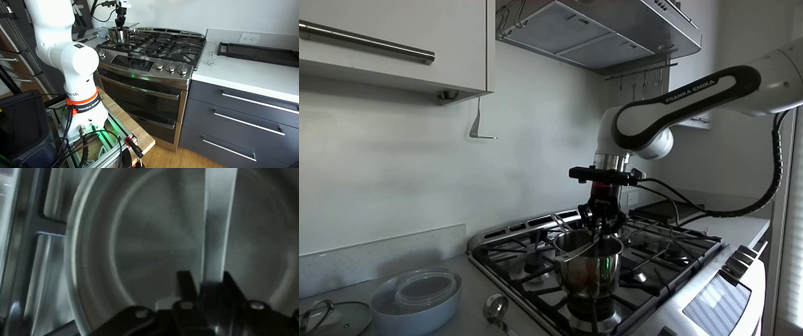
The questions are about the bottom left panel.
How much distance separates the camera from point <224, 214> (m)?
0.140 m.
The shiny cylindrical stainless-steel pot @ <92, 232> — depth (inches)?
7.7 in.
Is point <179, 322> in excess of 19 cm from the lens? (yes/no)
No.
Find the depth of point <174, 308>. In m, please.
0.126 m.
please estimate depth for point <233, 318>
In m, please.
0.141 m.
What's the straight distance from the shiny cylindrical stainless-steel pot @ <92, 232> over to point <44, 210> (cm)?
8.8 cm.
